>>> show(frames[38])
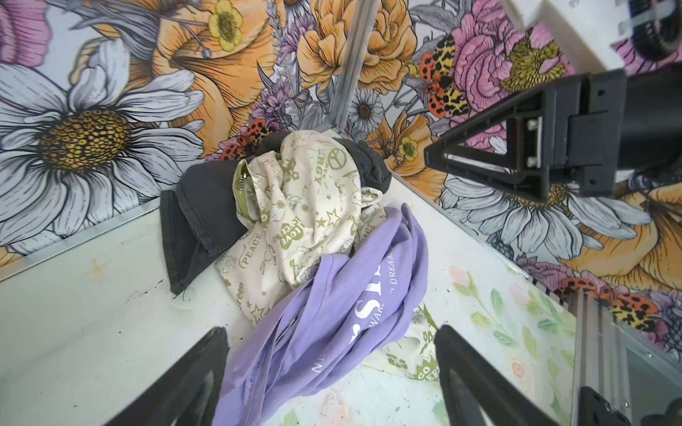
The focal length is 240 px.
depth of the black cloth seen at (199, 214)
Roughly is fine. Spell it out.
thirty-nine centimetres

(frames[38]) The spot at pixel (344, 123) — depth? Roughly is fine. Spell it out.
seventy-seven centimetres

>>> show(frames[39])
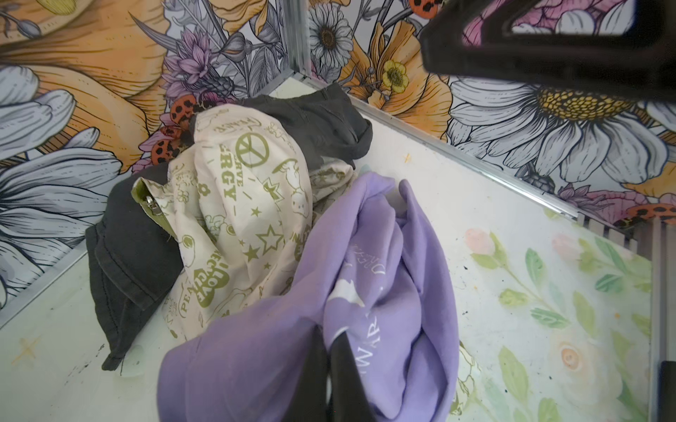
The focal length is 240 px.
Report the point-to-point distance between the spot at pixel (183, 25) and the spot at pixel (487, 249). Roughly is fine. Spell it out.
fifty-six centimetres

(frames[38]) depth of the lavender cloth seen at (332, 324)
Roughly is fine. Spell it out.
thirty centimetres

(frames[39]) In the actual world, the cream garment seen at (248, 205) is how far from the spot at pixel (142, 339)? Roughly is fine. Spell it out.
twenty-four centimetres

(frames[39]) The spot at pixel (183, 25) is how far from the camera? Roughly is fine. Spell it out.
thirty-five centimetres

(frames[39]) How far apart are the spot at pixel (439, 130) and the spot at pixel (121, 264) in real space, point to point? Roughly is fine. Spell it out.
fifty-eight centimetres

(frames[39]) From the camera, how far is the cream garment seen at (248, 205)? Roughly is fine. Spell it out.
twenty-two centimetres

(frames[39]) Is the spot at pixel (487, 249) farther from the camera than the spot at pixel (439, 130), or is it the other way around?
the spot at pixel (439, 130)

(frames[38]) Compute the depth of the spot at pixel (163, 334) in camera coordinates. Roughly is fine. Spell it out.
thirty-two centimetres

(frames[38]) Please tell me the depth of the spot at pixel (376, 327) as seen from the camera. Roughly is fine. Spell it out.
thirty-one centimetres

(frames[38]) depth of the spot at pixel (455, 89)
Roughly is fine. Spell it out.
fifty-three centimetres

